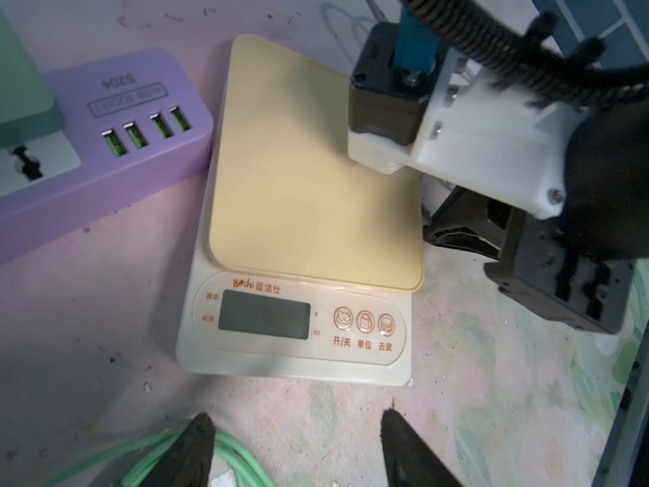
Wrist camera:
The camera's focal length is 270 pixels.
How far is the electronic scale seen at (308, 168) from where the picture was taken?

0.159 metres

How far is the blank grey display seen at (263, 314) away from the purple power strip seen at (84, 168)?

0.097 metres

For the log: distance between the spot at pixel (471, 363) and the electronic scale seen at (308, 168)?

0.183 metres

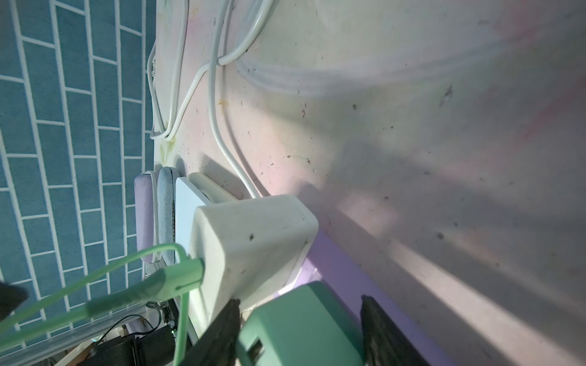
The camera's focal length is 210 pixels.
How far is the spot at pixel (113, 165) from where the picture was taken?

0.484 metres

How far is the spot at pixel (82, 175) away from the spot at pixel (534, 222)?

0.682 metres

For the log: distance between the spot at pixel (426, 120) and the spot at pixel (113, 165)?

0.624 metres

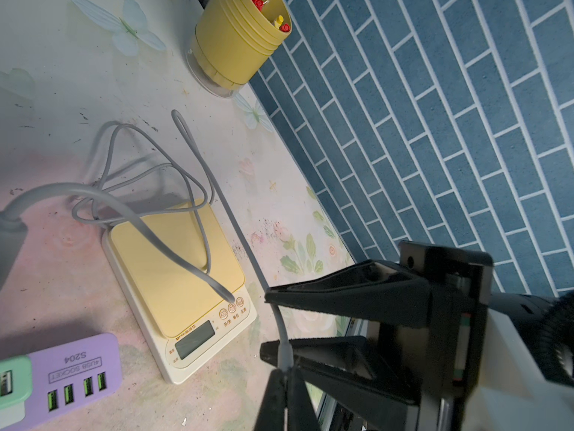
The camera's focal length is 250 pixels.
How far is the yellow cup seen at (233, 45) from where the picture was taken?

0.390 metres

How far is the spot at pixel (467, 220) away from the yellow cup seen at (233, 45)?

0.553 metres

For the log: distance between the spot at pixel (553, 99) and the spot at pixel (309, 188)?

0.431 metres

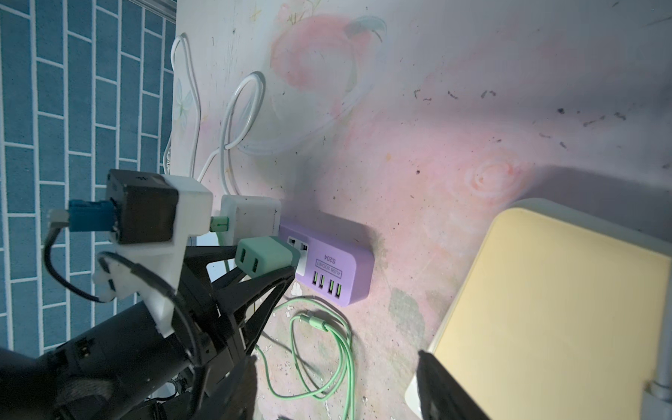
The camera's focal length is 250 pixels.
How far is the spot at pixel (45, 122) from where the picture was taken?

0.490 metres

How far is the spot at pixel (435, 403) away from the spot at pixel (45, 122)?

0.762 metres

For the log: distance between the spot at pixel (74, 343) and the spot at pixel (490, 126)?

0.310 metres

